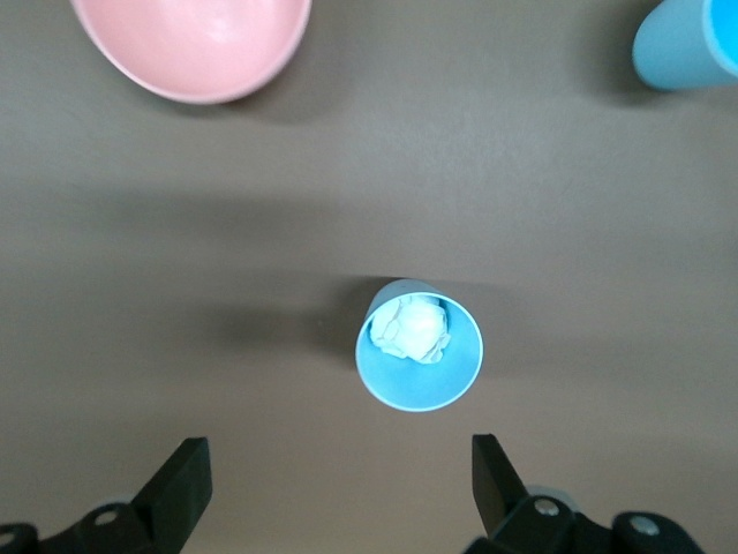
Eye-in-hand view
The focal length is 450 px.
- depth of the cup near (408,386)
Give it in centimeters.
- 30.1 cm.
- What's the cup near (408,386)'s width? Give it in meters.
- 0.085 m.
